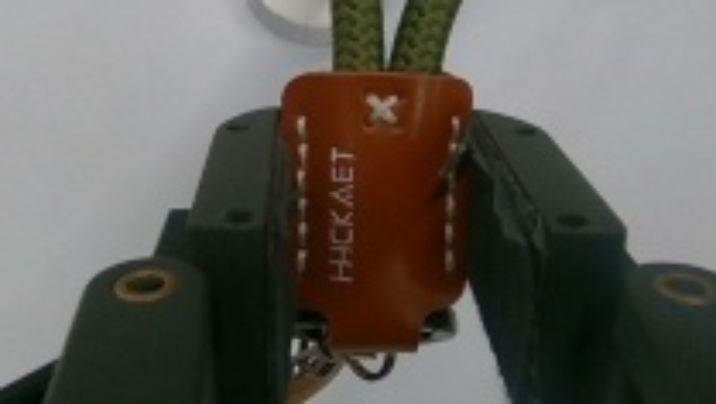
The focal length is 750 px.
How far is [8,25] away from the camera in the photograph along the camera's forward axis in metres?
0.272

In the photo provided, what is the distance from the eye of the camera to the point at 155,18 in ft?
0.919

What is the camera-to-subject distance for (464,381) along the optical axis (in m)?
0.268

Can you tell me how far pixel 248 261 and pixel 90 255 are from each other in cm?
20.2

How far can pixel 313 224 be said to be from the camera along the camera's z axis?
99mm

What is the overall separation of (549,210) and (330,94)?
3.2 cm

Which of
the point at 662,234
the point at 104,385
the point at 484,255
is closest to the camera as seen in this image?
the point at 104,385

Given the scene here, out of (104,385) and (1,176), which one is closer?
(104,385)

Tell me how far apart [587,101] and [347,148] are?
0.222 meters

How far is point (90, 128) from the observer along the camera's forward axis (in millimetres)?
269

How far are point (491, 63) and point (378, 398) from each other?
136 mm

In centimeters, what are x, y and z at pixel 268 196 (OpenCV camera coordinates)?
(-1.0, -0.1, 8.2)

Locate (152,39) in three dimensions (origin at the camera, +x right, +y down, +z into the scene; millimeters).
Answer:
(-78, -62, 278)

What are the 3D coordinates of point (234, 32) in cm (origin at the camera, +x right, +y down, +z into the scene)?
(-4.8, -6.5, 28.3)

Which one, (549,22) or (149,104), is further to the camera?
(549,22)

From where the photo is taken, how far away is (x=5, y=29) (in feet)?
0.891

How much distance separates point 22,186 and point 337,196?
20.1 centimetres

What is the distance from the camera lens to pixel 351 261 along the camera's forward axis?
9.9cm

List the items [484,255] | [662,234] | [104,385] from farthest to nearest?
1. [662,234]
2. [484,255]
3. [104,385]

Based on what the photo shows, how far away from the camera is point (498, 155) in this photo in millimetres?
94

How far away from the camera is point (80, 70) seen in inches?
10.72

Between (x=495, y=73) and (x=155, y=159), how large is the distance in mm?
135

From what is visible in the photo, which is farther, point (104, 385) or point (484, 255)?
point (484, 255)
